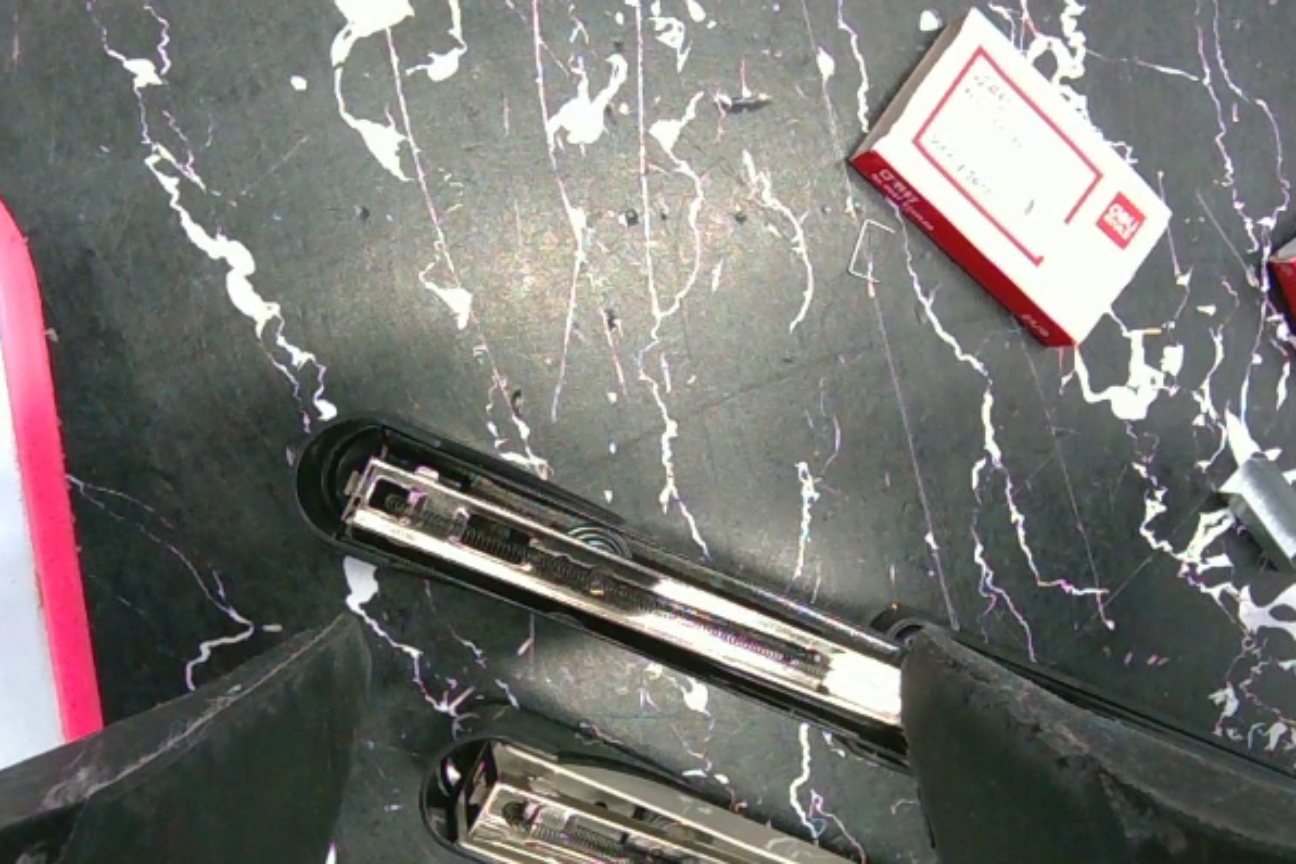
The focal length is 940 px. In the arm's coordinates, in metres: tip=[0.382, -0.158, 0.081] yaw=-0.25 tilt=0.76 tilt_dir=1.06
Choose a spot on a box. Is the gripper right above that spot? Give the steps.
Box: at (999, 172)
Spot straight below the gripper: (578, 587)
Gap right in the picture: about 0.096 m
Gap up in the picture: about 0.088 m
Picture right, in the arm's axes = (cos(yaw), sin(yaw)) = (cos(-0.25), sin(-0.25)) = (0.969, -0.247)
Picture up, in the arm's axes = (-sin(yaw), cos(yaw)) = (0.247, 0.969)
Move = gap right * picture right + gap up * picture up = 0.096 * (0.969, -0.247) + 0.088 * (0.247, 0.969) = (0.115, 0.062) m
Goal = tip + move = (0.382, -0.158) + (0.115, 0.062) = (0.497, -0.096) m
Length of the move = sqrt(0.115^2 + 0.062^2) = 0.131 m
Lined up (within 0.02 m)? 0.131 >= 0.02, so no
